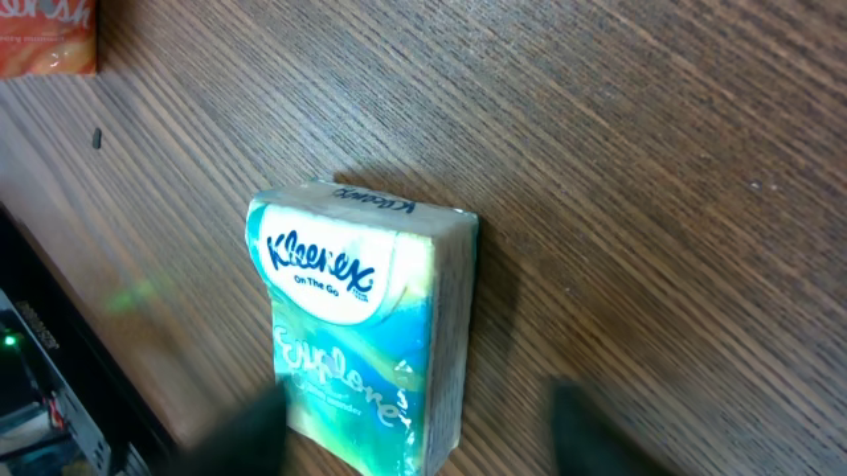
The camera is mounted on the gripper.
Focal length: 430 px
Aim at the red packet image vertical direction	up
the red packet lateral offset from jaws	left 131mm
